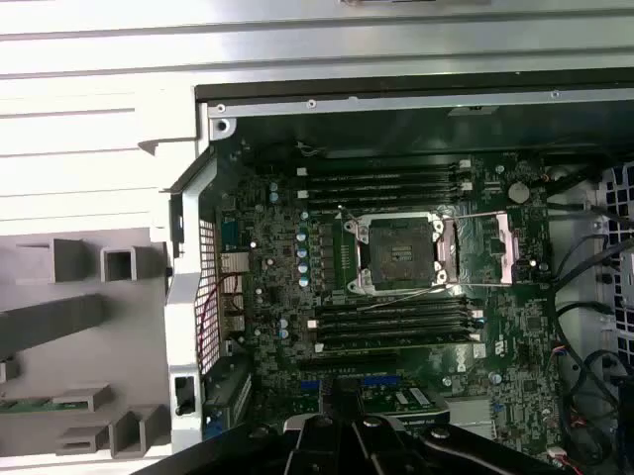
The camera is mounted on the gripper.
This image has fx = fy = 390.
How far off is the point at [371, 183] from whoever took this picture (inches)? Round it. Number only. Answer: 14
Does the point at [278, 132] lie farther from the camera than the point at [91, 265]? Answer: no
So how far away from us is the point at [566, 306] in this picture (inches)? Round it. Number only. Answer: 15
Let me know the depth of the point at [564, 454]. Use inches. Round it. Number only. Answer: 14
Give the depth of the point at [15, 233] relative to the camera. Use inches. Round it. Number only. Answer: 15
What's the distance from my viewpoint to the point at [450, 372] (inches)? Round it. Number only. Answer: 14
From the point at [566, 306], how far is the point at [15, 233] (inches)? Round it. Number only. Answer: 21
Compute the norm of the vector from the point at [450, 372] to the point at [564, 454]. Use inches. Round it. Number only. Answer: 5
